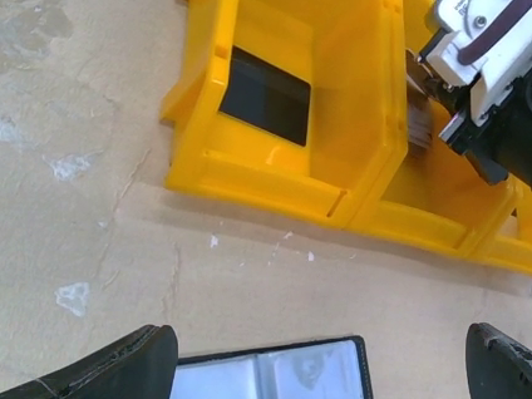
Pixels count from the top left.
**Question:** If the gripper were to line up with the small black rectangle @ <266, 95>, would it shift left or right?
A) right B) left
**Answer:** B

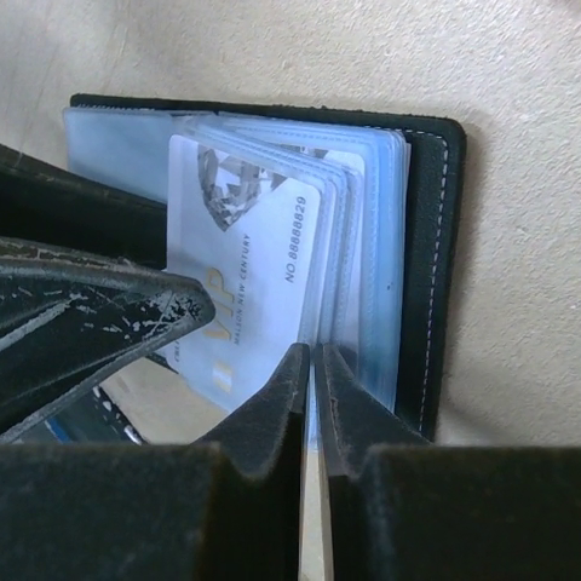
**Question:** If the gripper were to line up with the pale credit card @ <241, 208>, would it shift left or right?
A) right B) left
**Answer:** B

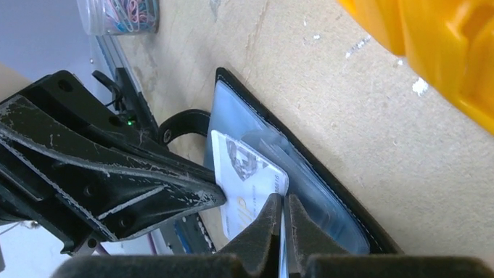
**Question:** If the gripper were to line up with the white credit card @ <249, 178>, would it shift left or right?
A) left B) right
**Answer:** A

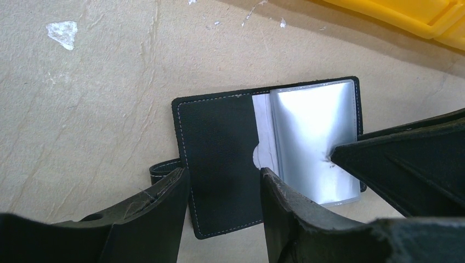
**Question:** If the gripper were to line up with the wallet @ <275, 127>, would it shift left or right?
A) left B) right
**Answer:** B

